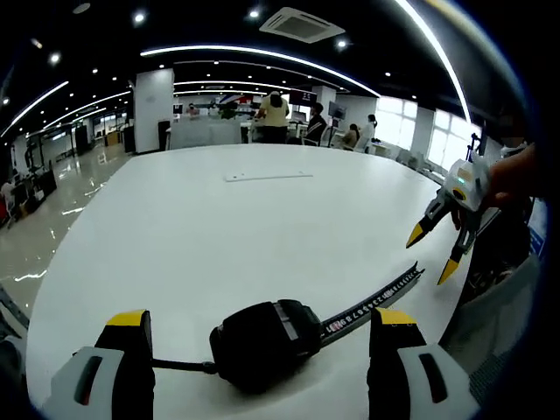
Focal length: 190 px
What is the direct line distance between the spot at (x=411, y=189) and the spot at (x=121, y=176)? [centimetres] A rough figure will do.
about 123cm
What is the direct line distance between the spot at (x=317, y=193) and the spot at (x=408, y=250)? [centimetres] A rough figure will do.
about 27cm
What is the direct line distance between the spot at (x=257, y=248) and the spot at (x=136, y=119)? [centimetres] A rough figure will do.
about 543cm
Which of the spot at (x=411, y=189) and the spot at (x=408, y=250) is at the greater distance from the camera?
the spot at (x=411, y=189)
Check if the spot at (x=164, y=355) is closer to camera than the spot at (x=257, y=248).
yes
